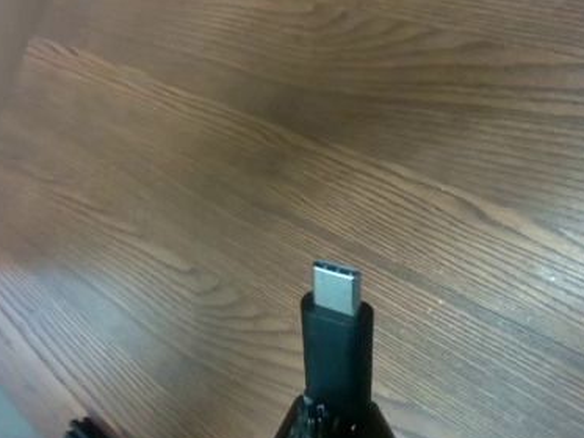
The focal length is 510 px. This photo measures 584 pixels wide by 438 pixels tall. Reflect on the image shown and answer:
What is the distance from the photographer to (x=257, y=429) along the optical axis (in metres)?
0.446

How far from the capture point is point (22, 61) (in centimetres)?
77.9

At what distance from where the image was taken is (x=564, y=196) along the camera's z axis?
1.119 feet

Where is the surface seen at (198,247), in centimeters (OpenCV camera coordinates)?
(-9.3, 3.0, 52.5)

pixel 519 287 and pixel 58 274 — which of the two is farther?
pixel 58 274

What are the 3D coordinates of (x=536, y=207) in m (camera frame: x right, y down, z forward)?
(0.177, -0.009, 0.350)

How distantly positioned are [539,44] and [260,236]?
28.6 cm

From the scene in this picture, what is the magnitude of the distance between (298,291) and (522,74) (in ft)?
0.836

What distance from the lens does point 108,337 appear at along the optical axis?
0.573 metres

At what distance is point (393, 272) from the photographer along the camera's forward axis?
15.84 inches

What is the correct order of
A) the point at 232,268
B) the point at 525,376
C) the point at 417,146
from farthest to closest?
1. the point at 232,268
2. the point at 417,146
3. the point at 525,376

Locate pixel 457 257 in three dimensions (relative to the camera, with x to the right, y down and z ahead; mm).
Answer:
(127, 29, 376)

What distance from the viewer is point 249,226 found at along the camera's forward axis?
493 millimetres

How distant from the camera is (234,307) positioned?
0.486 meters

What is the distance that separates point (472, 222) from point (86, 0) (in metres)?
0.607

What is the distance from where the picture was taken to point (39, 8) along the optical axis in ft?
2.564

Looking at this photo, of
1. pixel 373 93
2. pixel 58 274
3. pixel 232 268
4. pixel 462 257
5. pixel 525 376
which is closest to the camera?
pixel 525 376

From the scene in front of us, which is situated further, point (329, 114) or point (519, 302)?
point (329, 114)

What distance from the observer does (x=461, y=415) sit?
1.157ft

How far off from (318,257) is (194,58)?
0.921 feet

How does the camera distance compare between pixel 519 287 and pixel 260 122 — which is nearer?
pixel 519 287

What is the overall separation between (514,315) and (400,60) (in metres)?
0.234

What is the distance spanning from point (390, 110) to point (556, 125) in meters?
0.136
